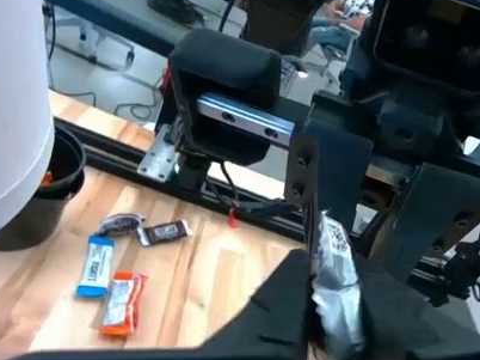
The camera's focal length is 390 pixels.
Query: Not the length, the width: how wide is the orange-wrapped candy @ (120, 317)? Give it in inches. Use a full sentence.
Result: The width across the orange-wrapped candy @ (120, 317) works out to 1.5 in.
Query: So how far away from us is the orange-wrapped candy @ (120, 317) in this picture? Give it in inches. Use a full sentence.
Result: From the lens, the orange-wrapped candy @ (120, 317) is about 17.5 in away.
